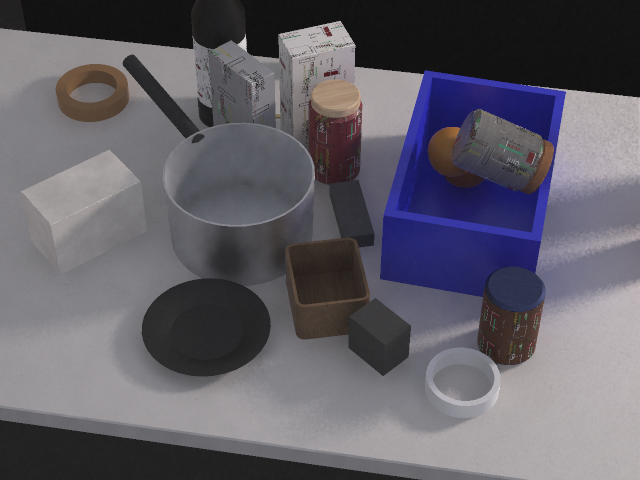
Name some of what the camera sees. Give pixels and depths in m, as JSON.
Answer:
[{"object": "box", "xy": [310, 69], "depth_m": 1.867}, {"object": "can", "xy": [511, 315], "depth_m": 1.624}]

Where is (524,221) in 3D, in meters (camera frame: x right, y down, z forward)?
(0.283, -0.026, 1.870)

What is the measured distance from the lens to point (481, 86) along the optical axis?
1.896m

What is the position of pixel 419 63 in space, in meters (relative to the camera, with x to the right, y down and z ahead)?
(0.182, -0.323, 2.466)

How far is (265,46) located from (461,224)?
91.0 centimetres

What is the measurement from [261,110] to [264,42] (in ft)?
2.174

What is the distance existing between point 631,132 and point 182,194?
2.215ft

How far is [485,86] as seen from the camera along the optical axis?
1.894 metres

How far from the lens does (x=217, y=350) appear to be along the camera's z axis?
1706 mm

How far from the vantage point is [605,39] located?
7.747 feet

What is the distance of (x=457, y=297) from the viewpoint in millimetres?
1776

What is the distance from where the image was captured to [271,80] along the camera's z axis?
1.834m

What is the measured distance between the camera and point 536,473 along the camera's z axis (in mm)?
1583

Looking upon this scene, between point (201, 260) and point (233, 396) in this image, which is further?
point (201, 260)

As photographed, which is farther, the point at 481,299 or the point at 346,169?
the point at 346,169

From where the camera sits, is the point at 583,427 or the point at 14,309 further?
the point at 14,309

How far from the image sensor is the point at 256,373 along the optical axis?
5.530ft

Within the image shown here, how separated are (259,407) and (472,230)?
0.346 meters
